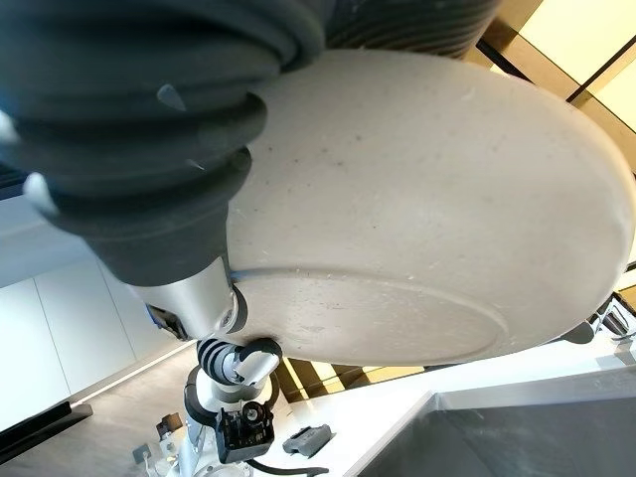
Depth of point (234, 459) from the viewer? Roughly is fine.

0.35 m

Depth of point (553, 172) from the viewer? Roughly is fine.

0.07 m

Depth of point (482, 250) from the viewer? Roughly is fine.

0.09 m

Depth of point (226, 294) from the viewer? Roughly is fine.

0.11 m

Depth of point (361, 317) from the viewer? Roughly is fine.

0.16 m

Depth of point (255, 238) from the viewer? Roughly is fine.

0.10 m

